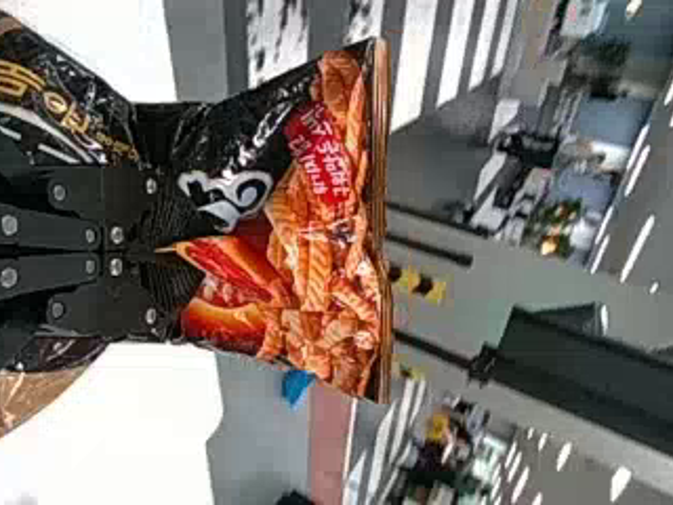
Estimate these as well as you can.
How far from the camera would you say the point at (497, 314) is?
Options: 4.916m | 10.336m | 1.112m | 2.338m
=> 2.338m
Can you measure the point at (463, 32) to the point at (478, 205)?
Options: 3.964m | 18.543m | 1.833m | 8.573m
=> 3.964m
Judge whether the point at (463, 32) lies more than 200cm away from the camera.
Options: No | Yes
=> Yes
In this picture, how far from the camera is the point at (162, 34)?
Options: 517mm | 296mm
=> 517mm
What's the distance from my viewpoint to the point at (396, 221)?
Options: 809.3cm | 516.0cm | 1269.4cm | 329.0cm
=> 329.0cm
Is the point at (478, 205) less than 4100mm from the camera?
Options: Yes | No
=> No
